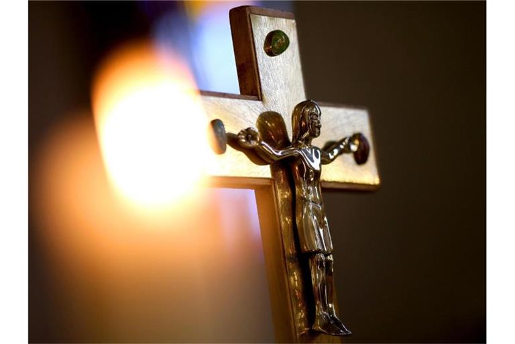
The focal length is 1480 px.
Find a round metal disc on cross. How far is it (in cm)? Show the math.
Location: (217, 136)
Endpoints: (214, 119), (220, 153)
Apparent span = sqrt((220 - 214)^2 + (153 - 119)^2) = 35 px
Real span ≈ 2.0 cm
Depth = focal length * real span / apparent span = 1480 * 2.0 / 35 = 84.6 cm
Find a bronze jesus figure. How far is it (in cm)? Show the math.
Location: (310, 199)
Endpoints: (296, 106), (332, 334)
Apparent span = sqrt((332 - 296)^2 + (334 - 106)^2) = 231 px
Real span ≈ 13.8 cm
Depth = focal length * real span / apparent span = 1480 * 13.8 / 231 = 88.4 cm
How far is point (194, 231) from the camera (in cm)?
109.8
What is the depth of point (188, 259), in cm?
108.7
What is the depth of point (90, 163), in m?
1.03
